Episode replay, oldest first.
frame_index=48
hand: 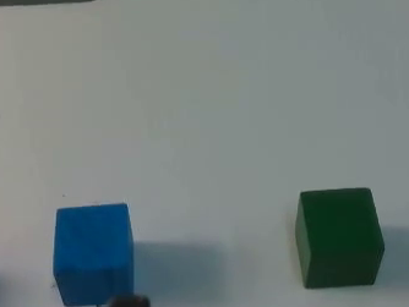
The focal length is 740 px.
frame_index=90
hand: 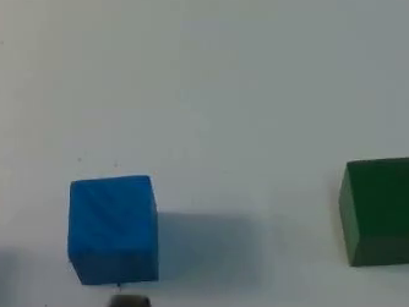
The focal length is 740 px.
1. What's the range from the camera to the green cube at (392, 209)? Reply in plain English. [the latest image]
Roughly 42.8cm from the viewpoint.
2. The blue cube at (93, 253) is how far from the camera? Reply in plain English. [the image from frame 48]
It's 48.6cm away.
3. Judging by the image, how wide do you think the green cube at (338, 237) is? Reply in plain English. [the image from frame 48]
6.3cm
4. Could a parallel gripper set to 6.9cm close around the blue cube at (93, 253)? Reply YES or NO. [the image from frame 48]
YES
